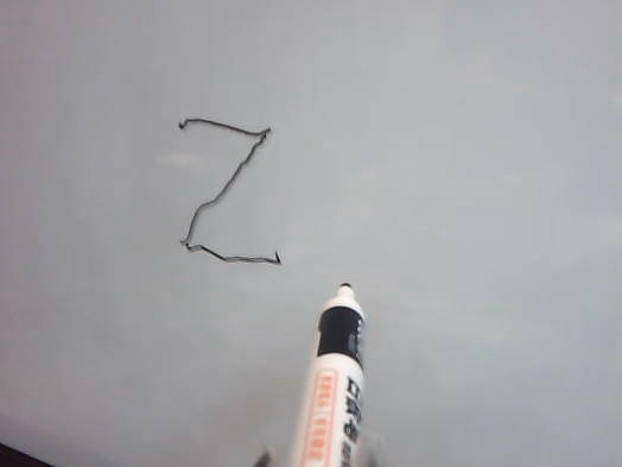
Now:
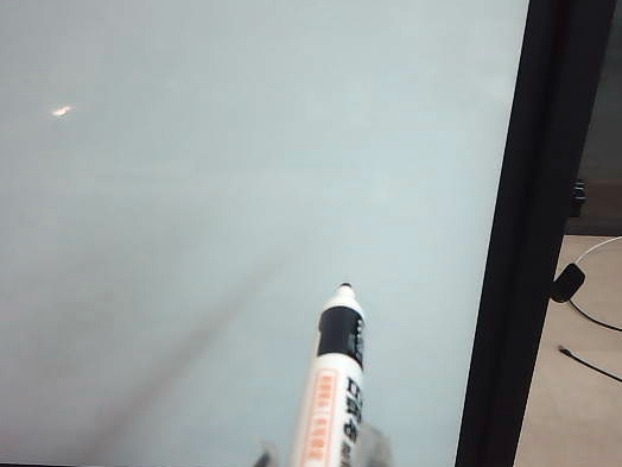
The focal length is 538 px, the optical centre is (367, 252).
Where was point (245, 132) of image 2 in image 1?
[576, 359]
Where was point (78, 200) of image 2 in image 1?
[422, 383]
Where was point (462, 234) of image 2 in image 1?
out of view
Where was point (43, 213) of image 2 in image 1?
[392, 386]
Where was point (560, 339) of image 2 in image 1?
out of view
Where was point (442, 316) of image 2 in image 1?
out of view
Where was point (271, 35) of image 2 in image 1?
[617, 287]
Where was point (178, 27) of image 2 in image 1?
[536, 272]
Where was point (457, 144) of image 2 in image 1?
out of view
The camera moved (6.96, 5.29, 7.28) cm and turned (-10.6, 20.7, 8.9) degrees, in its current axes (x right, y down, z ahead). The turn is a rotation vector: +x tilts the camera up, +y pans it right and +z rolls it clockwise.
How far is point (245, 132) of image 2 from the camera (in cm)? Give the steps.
In image 1: (576, 359)
Lens distortion: small
Corrected for the turn = (576, 359) rotated by (10.6, -20.7, -8.9) degrees = (376, 237)
Shift in x = 376 - 245 = 131 px
Pixels from centre = 376 - 367 = 9 px
Depth = (focal length × move right - pixels from centre × move ahead) / shift = (538 × 6.96 - 9 × 7.28) / 131 = (3744.48 - 65.52) / 131 = 3678.96 / 131 = 28.1 cm
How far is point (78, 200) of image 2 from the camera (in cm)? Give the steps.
In image 1: (422, 383)
Lens distortion: small
Corrected for the turn = (422, 383) rotated by (10.6, -20.7, -8.9) degrees = (238, 287)
Shift in x = 238 - 78 = 160 px
Pixels from centre = 238 - 367 = -129 px
Depth = (focal length × move right - pixels from centre × move ahead) / shift = (538 × 6.96 - (-129) × 7.28) / 160 = (3744.48 - (-939.12)) / 160 = 4683.6 / 160 = 29.3 cm
